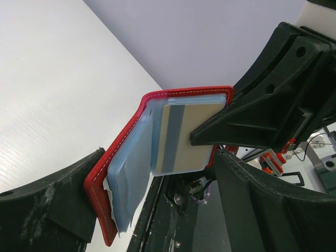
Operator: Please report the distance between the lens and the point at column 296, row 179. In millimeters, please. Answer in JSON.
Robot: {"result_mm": 1737}
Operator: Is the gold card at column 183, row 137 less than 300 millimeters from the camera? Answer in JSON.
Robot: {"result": true}
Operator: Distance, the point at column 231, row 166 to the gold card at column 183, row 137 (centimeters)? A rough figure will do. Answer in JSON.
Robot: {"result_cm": 9}
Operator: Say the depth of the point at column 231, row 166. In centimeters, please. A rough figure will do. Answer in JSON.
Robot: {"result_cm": 11}
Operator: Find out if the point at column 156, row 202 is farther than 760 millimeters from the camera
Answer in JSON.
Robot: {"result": false}
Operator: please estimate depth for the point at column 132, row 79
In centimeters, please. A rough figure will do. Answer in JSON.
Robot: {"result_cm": 62}
